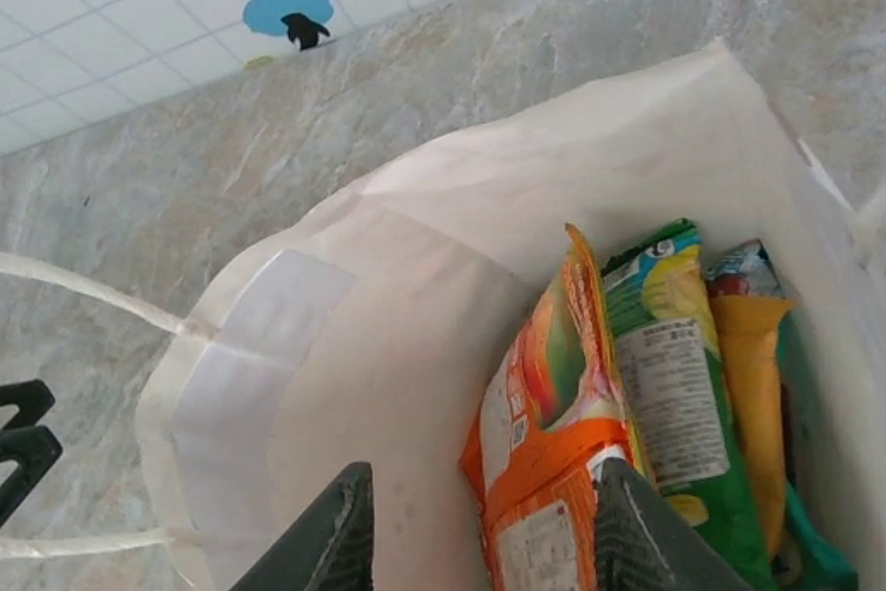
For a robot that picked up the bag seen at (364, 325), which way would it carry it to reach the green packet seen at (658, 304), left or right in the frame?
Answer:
right
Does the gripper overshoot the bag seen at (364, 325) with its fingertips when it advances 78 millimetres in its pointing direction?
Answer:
no
